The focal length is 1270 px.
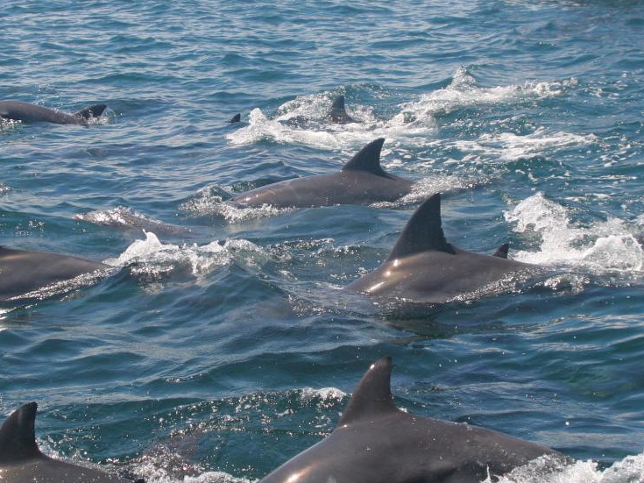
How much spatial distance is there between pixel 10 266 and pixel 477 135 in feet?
30.2

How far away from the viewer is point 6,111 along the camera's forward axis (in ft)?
72.3

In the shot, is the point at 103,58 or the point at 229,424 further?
the point at 103,58

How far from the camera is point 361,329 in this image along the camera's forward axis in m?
11.6

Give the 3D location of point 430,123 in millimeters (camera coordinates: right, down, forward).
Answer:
(1812, -1975, 21077)

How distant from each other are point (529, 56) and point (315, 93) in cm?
586

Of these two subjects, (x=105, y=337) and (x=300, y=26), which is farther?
(x=300, y=26)

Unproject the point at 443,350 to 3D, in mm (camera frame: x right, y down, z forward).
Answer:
(1069, 950, 11169)

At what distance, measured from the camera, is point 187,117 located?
22.7m

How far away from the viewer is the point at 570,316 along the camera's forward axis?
39.2ft

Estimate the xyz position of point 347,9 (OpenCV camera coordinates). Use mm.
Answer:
(769, -7031, 38131)

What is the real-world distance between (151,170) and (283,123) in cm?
361

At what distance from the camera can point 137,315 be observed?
12503mm

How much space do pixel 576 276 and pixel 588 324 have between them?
1.23m

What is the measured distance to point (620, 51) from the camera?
2755 cm

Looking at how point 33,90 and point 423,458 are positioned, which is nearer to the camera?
point 423,458

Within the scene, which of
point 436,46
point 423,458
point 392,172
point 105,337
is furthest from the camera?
point 436,46

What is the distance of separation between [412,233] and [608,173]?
18.8 ft

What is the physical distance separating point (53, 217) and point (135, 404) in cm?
608

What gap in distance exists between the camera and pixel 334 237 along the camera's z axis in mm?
14777

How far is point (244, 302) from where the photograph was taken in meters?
12.6

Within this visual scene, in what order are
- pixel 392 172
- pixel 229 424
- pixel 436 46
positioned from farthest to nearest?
1. pixel 436 46
2. pixel 392 172
3. pixel 229 424

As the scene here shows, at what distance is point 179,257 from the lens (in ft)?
45.5
